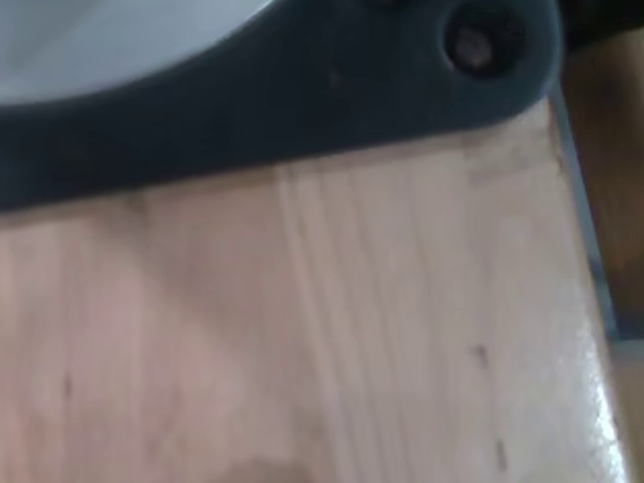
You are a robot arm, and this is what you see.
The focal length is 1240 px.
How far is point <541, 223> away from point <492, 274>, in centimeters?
Just about 1 cm.
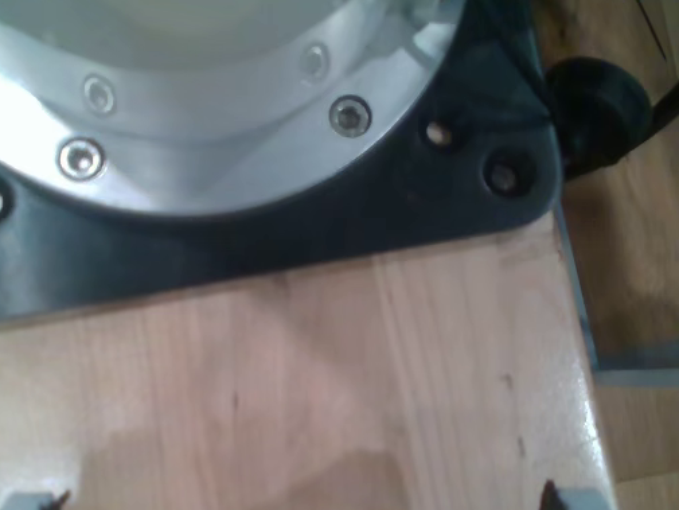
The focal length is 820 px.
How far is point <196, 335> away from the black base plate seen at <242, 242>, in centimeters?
Just about 3 cm.
